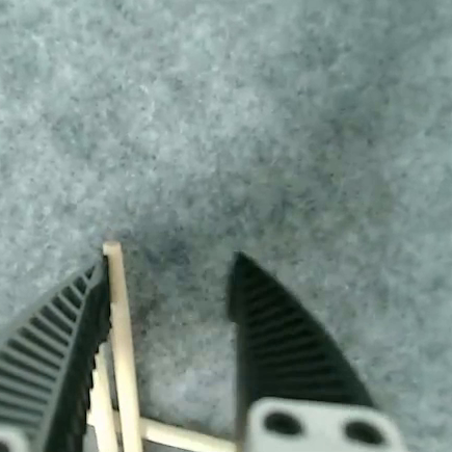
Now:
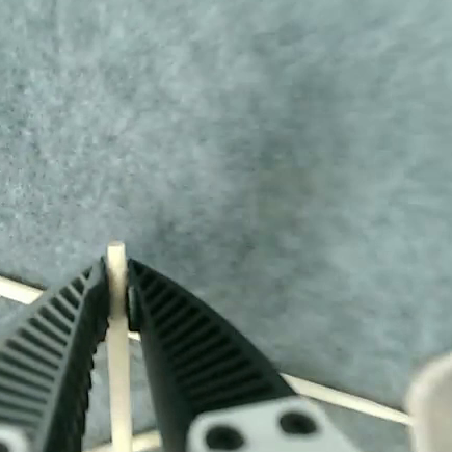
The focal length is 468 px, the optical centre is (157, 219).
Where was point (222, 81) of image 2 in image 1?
[220, 125]
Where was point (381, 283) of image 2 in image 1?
[427, 355]
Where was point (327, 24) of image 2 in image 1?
[377, 35]
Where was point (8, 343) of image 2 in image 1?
on the gripper
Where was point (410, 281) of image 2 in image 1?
out of view
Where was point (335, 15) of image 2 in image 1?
[389, 20]
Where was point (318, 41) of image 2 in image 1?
[362, 60]
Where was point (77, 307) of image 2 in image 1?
on the gripper
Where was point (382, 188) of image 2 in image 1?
[440, 247]
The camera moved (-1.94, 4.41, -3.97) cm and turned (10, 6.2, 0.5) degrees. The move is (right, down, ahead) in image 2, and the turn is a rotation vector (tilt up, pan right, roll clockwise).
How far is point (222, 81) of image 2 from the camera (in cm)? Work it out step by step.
Match in image 1: (220, 125)
Lens distortion: small
With the camera's turn undone = (220, 125) rotated by (-10, -6.2, -0.5) degrees = (168, 208)
Shift in y = 208 - 81 = 127 px
Pixels from centre = 208 - 219 = -11 px
Depth = (focal length * move down - pixels from centre * move ahead) / shift = (468 * 4.41 - (-11) * (-3.97)) / 127 = (2063.88 - 43.67) / 127 = 2020.21 / 127 = 15.9 cm
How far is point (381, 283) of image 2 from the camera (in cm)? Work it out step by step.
Match in image 1: (427, 355)
Lens distortion: small
With the camera's turn undone = (427, 355) rotated by (-10, -6.2, -0.5) degrees = (380, 436)
Shift in y = 436 - 283 = 153 px
Pixels from centre = 436 - 219 = 217 px
Depth = (focal length * move down - pixels from centre * move ahead) / shift = (468 * 4.41 - 217 * (-3.97)) / 153 = (2063.88 - (-861.49)) / 153 = 2925.37 / 153 = 19.1 cm
